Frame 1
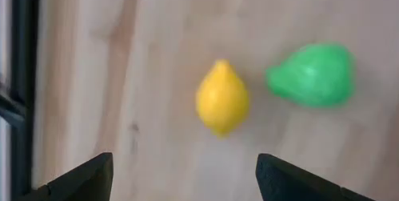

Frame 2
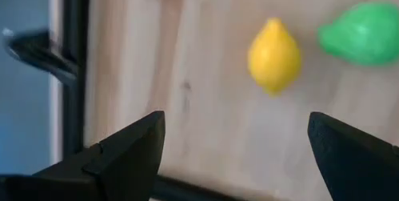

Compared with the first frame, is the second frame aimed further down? Yes
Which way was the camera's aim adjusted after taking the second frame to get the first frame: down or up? Up
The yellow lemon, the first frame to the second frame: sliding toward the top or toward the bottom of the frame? Toward the top
